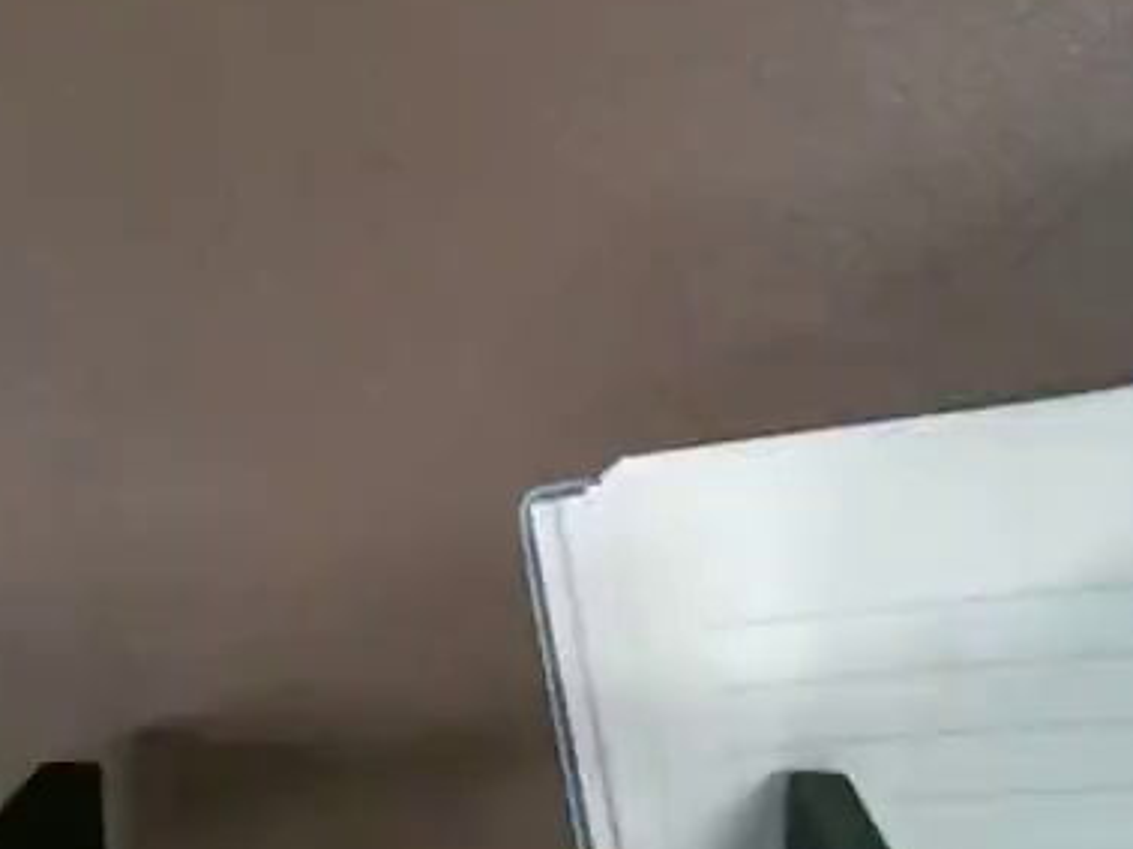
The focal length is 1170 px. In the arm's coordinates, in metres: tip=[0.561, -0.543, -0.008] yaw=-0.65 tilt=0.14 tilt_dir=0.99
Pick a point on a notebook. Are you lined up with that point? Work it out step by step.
Notebook: pixel (1122, 646)
Going straight down, the gripper lands at: (450, 784)
Offset right in the picture ≈ 0.083 m
Offset up in the picture ≈ 0.020 m
Picture right, in the arm's axes = (cos(yaw), sin(yaw)) = (cos(-0.65), sin(-0.65)) = (0.796, -0.605)
Picture up, in the arm's axes = (-sin(yaw), cos(yaw)) = (0.605, 0.796)
Move = offset right × picture right + offset up × picture up = 0.083 × (0.796, -0.605) + 0.020 × (0.605, 0.796) = (0.078, -0.034) m
Target = tip + move = (0.561, -0.543) + (0.078, -0.034) = (0.639, -0.577) m
Distance to move = √(0.078² + (-0.034)²) = 0.085 m
Lined up (within 0.02 m)? 0.085 ≥ 0.02, so no
